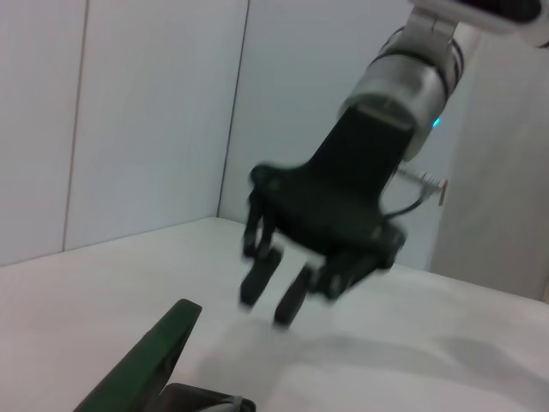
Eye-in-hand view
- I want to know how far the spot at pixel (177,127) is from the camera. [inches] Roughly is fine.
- ~31 inches.
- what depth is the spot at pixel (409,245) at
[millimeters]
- ~869 millimeters.
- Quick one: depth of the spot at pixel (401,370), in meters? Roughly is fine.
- ~0.49 meters.
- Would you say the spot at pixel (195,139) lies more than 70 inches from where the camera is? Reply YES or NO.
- NO.
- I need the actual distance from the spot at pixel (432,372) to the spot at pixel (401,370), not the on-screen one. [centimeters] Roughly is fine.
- ~3 centimeters.
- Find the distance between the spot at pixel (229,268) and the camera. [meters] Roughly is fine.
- ~0.69 meters.
